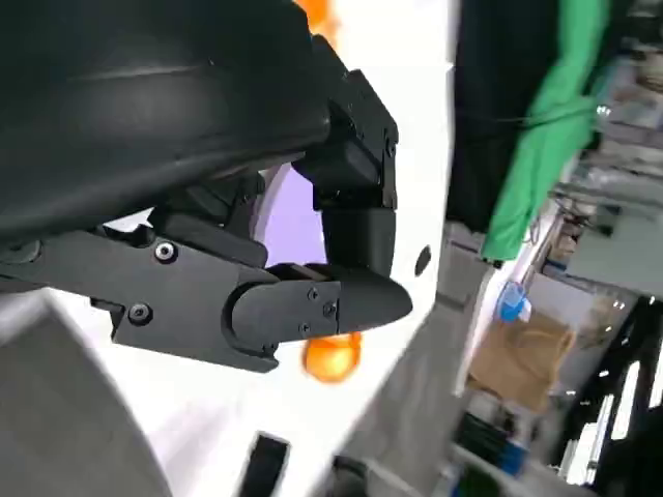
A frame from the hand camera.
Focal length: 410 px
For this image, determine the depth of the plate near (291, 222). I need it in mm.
346 millimeters.
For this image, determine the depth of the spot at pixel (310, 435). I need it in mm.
560 millimeters.
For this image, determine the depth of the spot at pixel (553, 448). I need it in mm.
4198 millimeters.
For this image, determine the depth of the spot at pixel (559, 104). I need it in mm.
738 millimeters.
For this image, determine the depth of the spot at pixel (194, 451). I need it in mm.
358 millimeters.
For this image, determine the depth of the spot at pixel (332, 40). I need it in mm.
324 millimeters.
